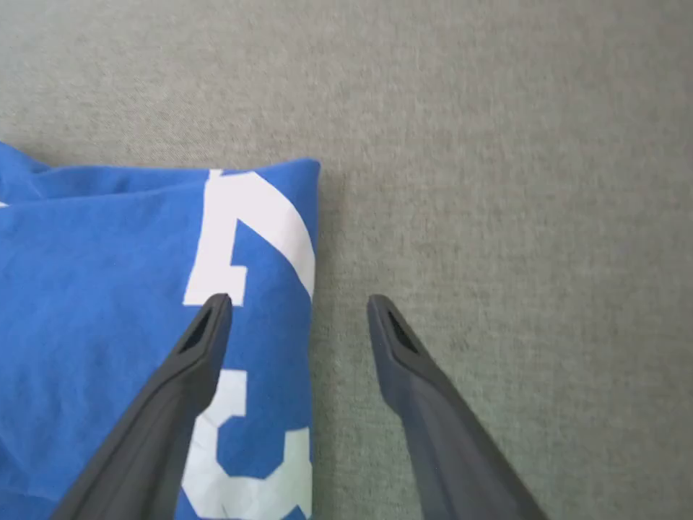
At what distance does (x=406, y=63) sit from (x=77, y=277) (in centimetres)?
18.6

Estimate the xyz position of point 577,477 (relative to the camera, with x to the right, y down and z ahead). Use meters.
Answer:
(0.081, 0.077, 0.133)

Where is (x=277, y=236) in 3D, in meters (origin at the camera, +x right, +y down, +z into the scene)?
(-0.026, -0.009, 0.132)

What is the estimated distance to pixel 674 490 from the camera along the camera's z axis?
0.429 feet

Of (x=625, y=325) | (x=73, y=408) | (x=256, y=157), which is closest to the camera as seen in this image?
(x=73, y=408)

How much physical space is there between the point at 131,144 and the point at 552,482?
243 millimetres

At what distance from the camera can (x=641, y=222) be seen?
15.3 cm

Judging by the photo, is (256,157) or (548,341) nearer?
(548,341)

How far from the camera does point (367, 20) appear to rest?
200 millimetres

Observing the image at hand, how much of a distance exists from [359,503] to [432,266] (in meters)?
0.096

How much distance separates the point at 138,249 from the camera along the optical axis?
0.137 m

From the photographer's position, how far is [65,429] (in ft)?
0.399

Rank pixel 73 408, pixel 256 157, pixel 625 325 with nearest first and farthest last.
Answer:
pixel 73 408, pixel 625 325, pixel 256 157

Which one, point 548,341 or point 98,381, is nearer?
point 98,381

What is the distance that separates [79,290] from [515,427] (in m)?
0.177

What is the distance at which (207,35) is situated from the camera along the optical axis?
0.208m

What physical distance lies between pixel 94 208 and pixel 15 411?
89 mm

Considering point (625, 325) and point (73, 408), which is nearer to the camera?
point (73, 408)

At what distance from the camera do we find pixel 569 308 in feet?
0.476

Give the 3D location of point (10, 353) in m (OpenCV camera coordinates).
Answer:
(-0.138, 0.039, 0.127)

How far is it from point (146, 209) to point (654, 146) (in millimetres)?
219

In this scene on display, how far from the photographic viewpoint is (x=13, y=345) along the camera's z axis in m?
0.128

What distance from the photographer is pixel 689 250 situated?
150 millimetres
